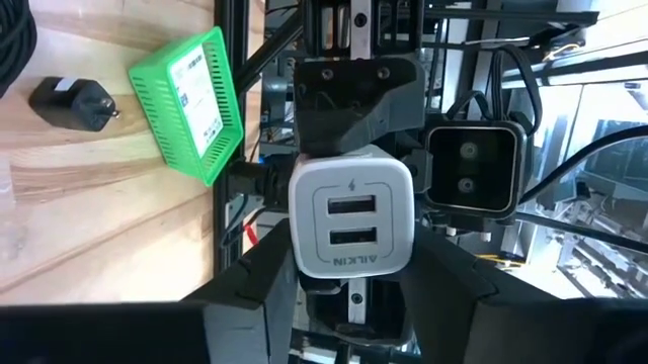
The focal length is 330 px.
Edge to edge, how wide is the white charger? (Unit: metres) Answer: Around 0.032 metres.
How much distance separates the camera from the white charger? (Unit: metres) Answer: Around 0.085 metres.
